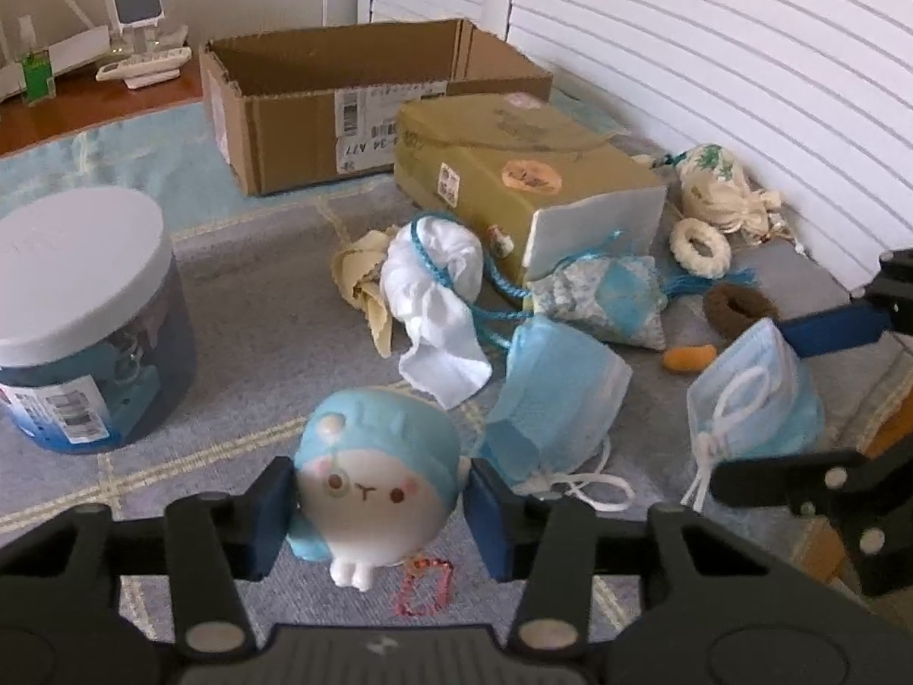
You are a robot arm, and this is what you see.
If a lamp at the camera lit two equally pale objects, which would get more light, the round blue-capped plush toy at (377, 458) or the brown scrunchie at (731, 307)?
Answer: the round blue-capped plush toy
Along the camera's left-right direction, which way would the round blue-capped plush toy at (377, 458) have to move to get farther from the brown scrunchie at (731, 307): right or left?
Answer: left
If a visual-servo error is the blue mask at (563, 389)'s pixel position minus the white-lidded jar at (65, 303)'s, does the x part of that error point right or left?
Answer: right
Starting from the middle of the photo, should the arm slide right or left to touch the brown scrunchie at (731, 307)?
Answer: right
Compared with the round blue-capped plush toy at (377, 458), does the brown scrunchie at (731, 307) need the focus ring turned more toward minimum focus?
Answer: no
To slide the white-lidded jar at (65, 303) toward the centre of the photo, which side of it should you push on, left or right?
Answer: left
